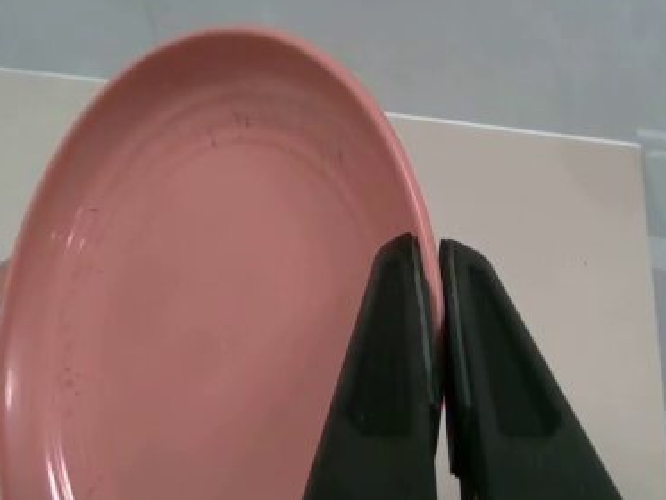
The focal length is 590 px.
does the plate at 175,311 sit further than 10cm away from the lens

Yes.

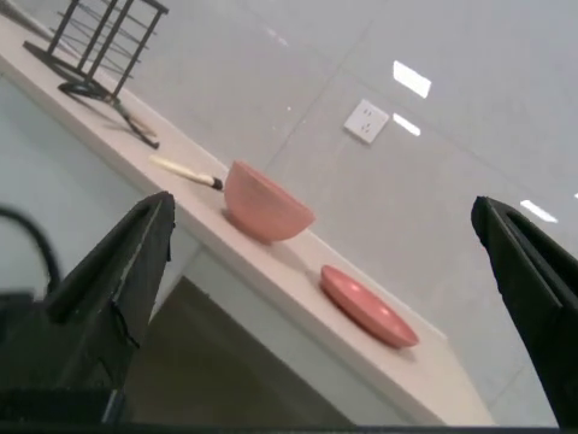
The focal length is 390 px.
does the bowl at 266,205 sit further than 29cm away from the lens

Yes.

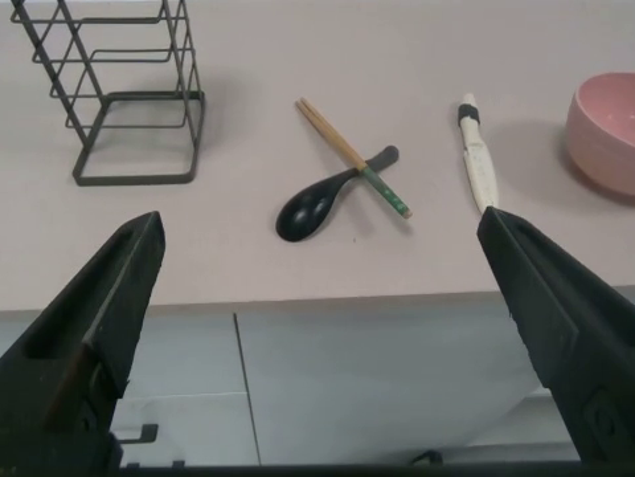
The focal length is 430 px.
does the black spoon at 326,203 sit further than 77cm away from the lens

No.

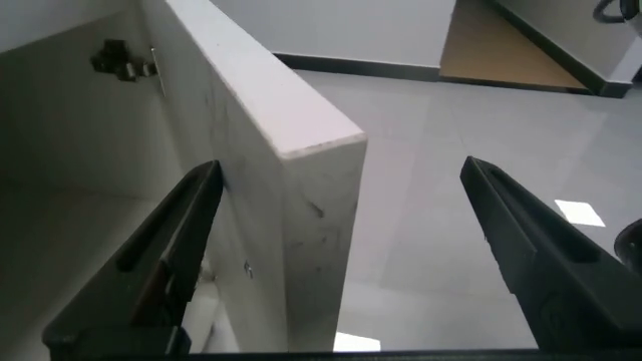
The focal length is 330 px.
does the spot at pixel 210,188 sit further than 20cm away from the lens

No.

